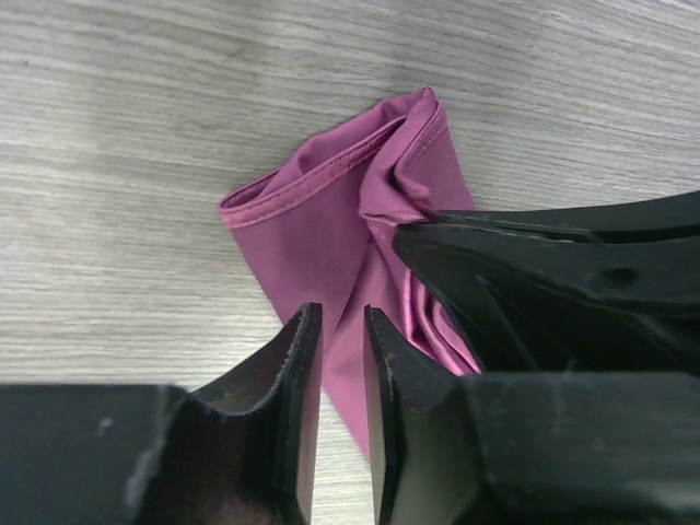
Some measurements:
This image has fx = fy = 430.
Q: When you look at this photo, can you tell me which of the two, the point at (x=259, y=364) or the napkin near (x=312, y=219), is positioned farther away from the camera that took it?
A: napkin near (x=312, y=219)
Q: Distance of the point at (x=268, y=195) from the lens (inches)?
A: 6.0
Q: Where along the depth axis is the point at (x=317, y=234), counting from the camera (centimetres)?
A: 16.3
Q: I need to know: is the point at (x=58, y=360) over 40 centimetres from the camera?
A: No.
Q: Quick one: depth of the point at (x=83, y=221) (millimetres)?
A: 153
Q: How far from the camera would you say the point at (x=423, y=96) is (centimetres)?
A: 16.0
